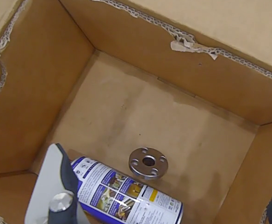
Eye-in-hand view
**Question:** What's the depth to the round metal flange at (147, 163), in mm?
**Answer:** 321 millimetres.

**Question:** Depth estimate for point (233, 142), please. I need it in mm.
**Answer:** 318 millimetres.

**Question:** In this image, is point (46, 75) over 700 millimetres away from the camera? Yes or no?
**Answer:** No.

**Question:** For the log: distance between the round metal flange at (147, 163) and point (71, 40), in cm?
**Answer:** 20 centimetres.

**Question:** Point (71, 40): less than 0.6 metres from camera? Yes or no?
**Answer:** Yes.

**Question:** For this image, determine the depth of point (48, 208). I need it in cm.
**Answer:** 9 centimetres.

